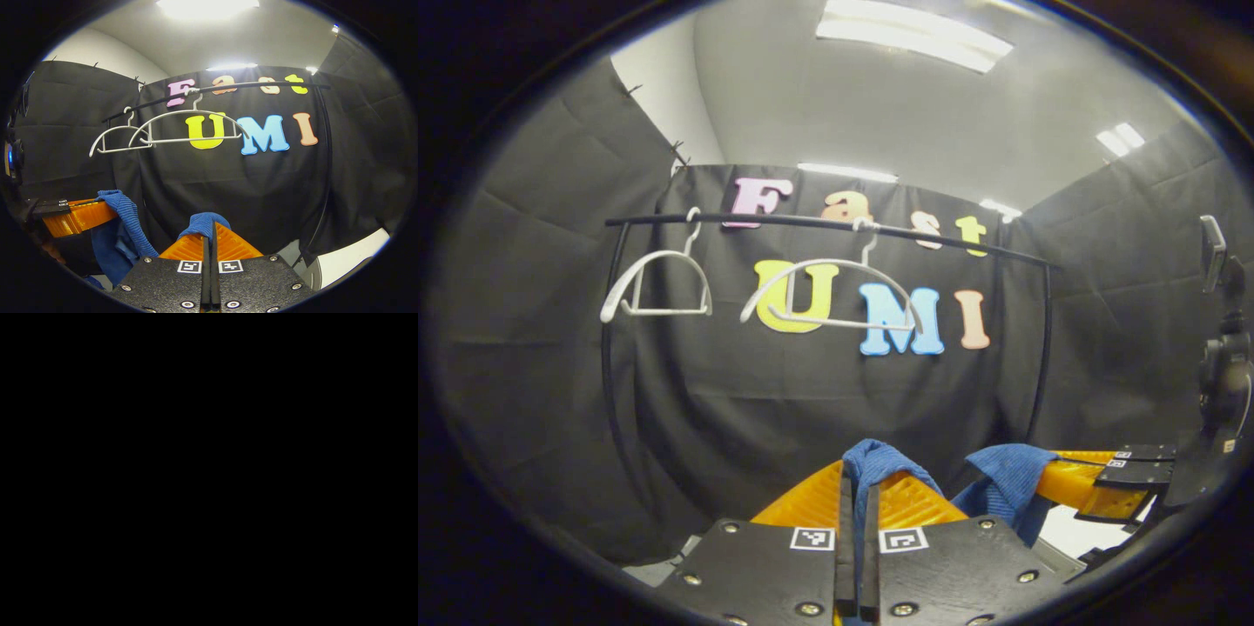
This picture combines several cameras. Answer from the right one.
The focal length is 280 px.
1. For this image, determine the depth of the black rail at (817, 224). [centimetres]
42.8 centimetres
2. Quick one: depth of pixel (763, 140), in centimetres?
238.7 centimetres
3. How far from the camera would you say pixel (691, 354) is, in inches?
32.9 inches
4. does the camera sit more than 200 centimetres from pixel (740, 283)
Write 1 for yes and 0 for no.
0
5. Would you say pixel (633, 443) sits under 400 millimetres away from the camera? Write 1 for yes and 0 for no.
0
